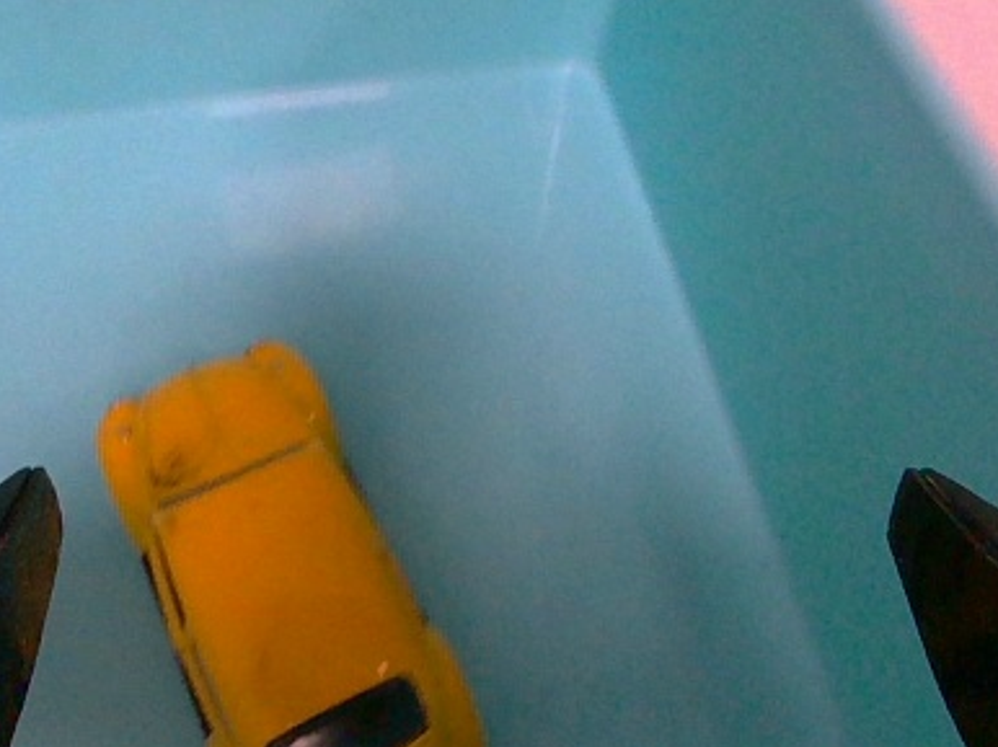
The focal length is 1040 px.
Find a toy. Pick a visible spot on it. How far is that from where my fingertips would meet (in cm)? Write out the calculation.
Where the fingertips would meet: pixel (456, 478), depth ≈ 10.2 cm
Toy: pixel (293, 608), depth ≈ 17.3 cm
Forward = object depth - fingertip depth = 17.3 - 10.2 = 7.1 cm
Right of the fingertips ≈ -2.1 cm
Down from the fingertips ≈ 3.7 cm
Total distance = √(forward² + right² + down²) = √(7.1² + (-2.1)² + 3.7²) = 8.3 cm
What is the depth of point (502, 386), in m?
0.23
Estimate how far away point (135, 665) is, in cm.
19.9
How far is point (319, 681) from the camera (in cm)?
16.6
